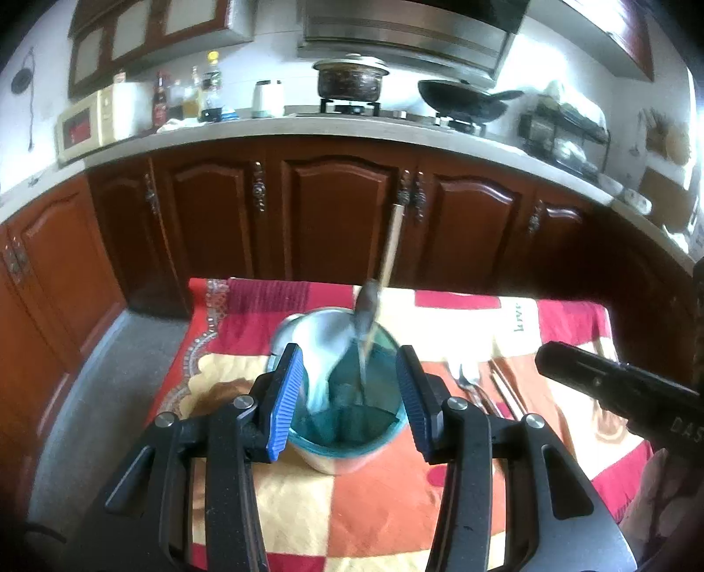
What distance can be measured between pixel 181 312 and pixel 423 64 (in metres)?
1.497

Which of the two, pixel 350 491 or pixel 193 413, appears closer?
pixel 350 491

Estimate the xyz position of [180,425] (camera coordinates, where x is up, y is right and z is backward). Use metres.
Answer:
(-0.044, -0.054, -0.067)

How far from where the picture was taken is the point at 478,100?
2.019 ft

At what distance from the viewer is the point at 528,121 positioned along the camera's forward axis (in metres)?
0.912

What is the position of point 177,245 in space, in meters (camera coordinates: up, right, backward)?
(0.147, -0.595, -0.804)

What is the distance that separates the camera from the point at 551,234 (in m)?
0.724

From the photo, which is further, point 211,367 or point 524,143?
point 524,143

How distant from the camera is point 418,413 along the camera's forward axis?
0.081 m

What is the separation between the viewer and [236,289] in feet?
1.336

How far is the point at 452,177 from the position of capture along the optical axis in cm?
66.1

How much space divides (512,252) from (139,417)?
1417 millimetres

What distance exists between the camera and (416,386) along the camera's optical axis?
89mm

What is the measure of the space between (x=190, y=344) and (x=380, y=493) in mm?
341

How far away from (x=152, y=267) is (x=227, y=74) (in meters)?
0.936

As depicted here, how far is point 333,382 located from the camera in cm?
23.9

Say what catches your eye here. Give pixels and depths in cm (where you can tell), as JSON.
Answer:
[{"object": "pot", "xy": [349, 81], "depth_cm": 64.2}, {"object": "patchwork tablecloth", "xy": [334, 510], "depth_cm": 20.6}, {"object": "metal spoon", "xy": [367, 308], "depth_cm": 22.0}, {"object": "teal-lined white utensil cup", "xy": [347, 422]}, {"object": "white ladle", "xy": [323, 347], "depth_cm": 23.6}, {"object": "wooden chopstick", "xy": [391, 246]}]

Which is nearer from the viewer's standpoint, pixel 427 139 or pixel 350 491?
pixel 350 491
